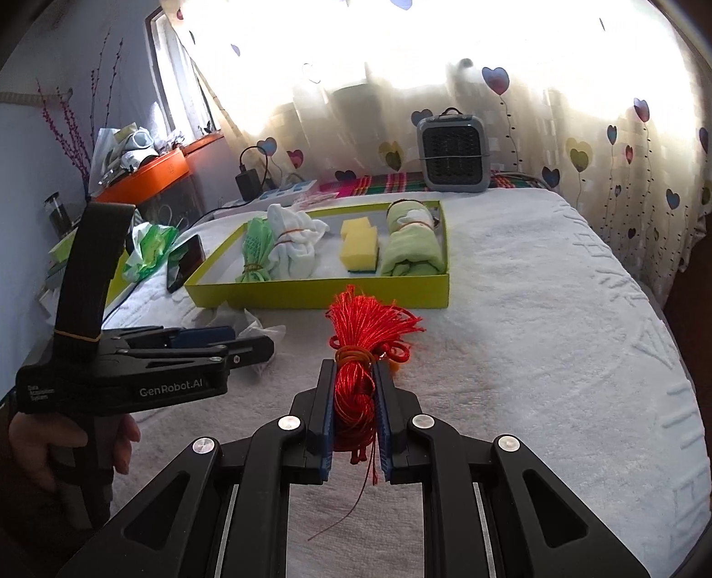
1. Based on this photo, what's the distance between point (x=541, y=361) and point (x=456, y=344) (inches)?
2.6 in
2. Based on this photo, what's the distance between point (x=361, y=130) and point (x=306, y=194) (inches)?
7.3 in
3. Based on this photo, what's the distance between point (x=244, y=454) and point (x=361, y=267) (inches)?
8.4 in
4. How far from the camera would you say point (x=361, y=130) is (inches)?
20.9 in
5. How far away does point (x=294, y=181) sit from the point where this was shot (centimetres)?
60.5 cm
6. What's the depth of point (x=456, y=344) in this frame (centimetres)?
18.9 cm
